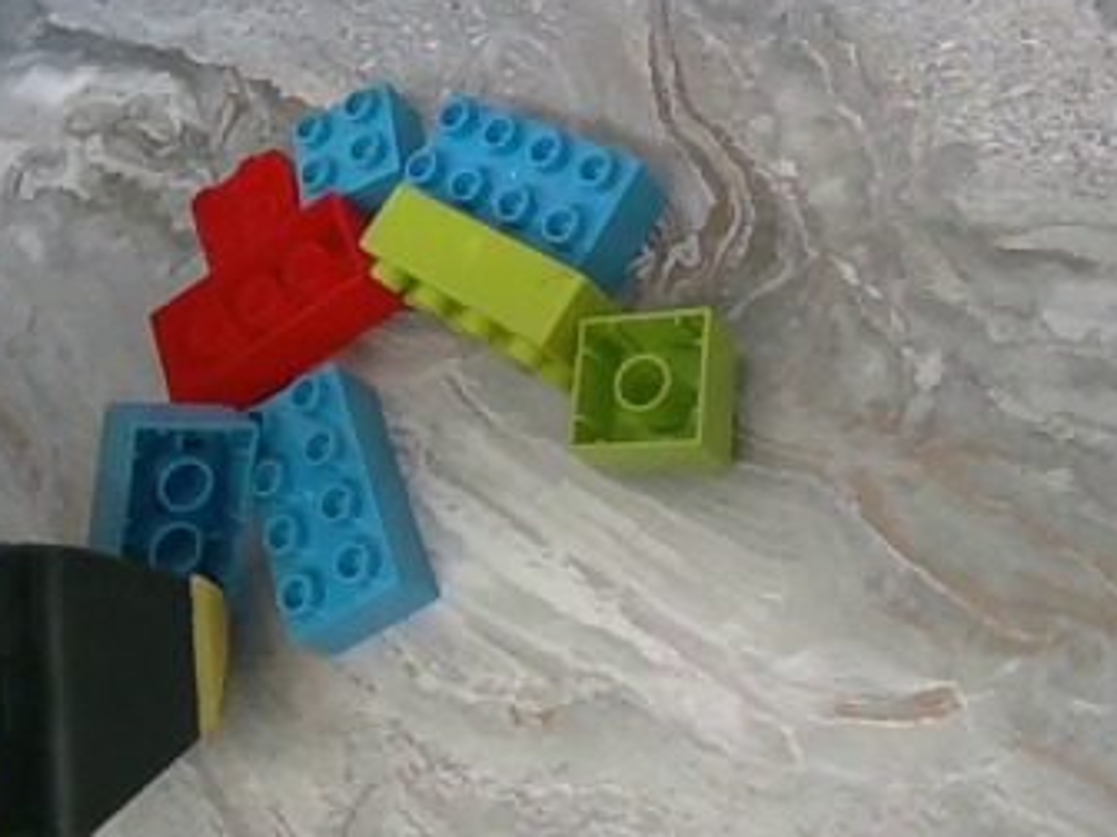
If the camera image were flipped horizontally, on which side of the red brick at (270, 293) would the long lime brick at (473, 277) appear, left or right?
Left.
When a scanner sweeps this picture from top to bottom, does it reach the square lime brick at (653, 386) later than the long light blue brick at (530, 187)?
Yes.
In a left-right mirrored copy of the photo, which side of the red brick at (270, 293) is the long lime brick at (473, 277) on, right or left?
Left.
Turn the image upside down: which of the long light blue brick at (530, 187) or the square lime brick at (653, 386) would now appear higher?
The square lime brick.
